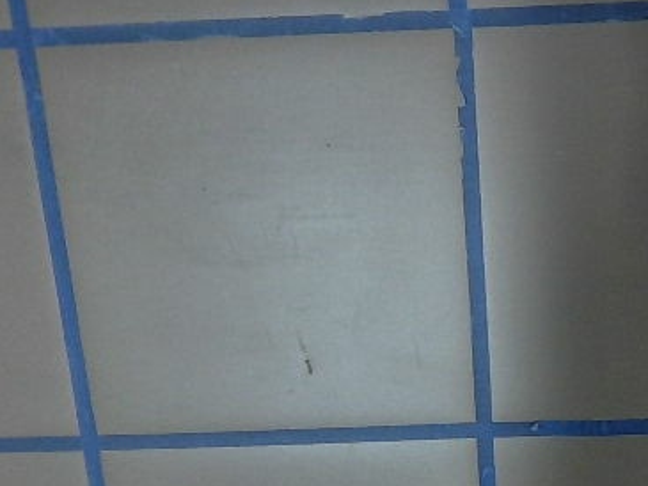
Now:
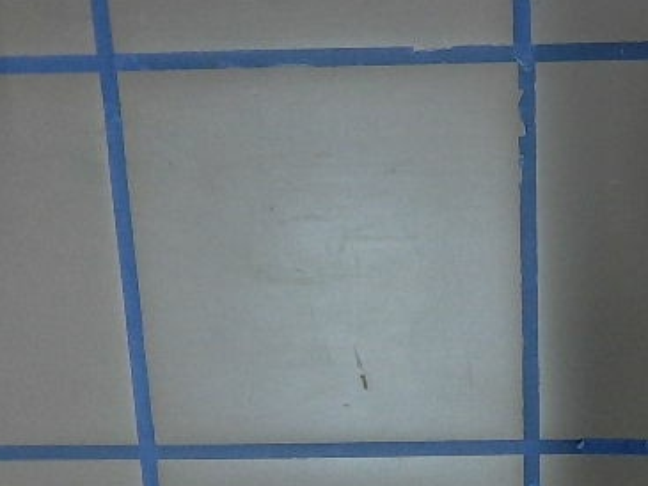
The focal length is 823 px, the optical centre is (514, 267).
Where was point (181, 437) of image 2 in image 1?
[123, 427]
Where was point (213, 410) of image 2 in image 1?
[154, 399]
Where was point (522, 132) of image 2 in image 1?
[462, 102]
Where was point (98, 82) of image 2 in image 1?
[15, 59]
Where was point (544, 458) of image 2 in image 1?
[497, 441]
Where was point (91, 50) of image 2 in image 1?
[6, 25]
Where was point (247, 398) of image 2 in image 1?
[188, 386]
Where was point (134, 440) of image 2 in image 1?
[74, 431]
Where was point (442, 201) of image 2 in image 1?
[382, 177]
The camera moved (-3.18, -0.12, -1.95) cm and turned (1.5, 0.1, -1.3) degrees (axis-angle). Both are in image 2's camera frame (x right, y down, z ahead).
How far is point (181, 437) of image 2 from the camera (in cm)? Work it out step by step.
In image 1: (123, 427)
Lens distortion: small
Without the rotation = (123, 427) rotated by (-1.5, -0.1, 1.3) degrees = (115, 441)
Disparity in x = 115 − 181 = -66 px
Pixels from centre = 115 − 514 = -399 px
Depth = (focal length × move right − pixels from centre × move ahead) / disparity = (823 × (-3.18) − (-399) × (-1.95)) / (-66) = (-2617.14 − 778.05) / (-66) = -3395.19 / (-66) = 51.4 cm
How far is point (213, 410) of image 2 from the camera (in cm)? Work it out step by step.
In image 1: (154, 399)
Lens distortion: small
Without the rotation = (154, 399) rotated by (-1.5, -0.1, 1.3) degrees = (148, 413)
Disparity in x = 148 − 213 = -65 px
Pixels from centre = 148 − 514 = -366 px
Depth = (focal length × move right − pixels from centre × move ahead) / disparity = (823 × (-3.18) − (-366) × (-1.95)) / (-65) = (-2617.14 − 713.7) / (-65) = -3330.84 / (-65) = 51.2 cm
